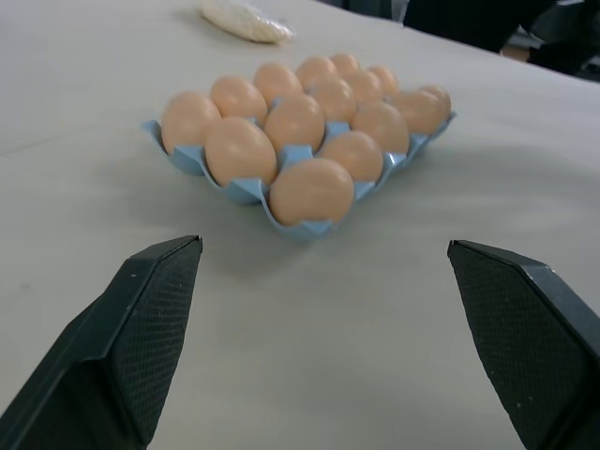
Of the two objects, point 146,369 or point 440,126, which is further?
point 440,126

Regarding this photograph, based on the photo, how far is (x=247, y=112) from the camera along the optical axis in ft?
0.826

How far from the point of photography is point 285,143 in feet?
0.758

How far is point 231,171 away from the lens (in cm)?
20.5

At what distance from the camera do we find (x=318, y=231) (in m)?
0.183

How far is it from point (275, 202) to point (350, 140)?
6.5cm

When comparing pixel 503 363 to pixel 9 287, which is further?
pixel 9 287

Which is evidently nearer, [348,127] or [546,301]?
[546,301]

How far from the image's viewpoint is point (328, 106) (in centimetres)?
26.6

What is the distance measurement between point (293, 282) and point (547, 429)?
13.4 cm

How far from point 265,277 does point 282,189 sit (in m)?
0.046

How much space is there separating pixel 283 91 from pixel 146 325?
249mm

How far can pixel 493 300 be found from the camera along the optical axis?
0.080 meters

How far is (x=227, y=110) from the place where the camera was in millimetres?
249

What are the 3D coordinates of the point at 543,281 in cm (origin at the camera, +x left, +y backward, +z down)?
(-4.7, -6.9, 1.1)

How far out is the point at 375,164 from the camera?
0.216 meters

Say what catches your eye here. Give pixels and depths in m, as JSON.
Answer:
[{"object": "light blue egg carton", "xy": [247, 190], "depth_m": 0.196}]

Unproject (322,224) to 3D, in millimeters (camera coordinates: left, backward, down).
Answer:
(-12, -185, -1)
